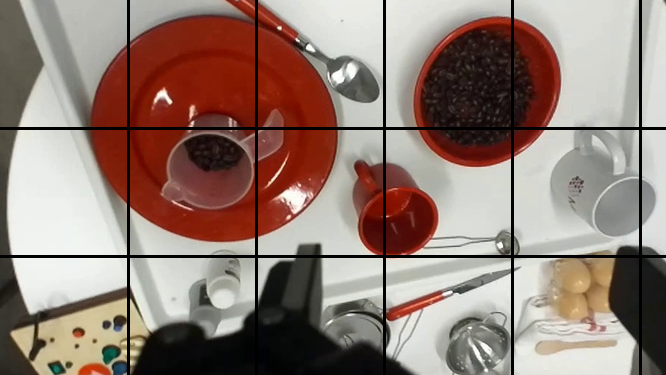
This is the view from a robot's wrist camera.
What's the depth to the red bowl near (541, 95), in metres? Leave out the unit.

0.590

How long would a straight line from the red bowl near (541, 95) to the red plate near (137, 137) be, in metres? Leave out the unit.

0.447

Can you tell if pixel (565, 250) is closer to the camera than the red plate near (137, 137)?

no

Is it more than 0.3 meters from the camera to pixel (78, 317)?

yes

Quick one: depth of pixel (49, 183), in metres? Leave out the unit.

0.609

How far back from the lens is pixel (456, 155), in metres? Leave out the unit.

0.602

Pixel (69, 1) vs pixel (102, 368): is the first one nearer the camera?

yes

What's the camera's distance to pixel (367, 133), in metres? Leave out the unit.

0.631

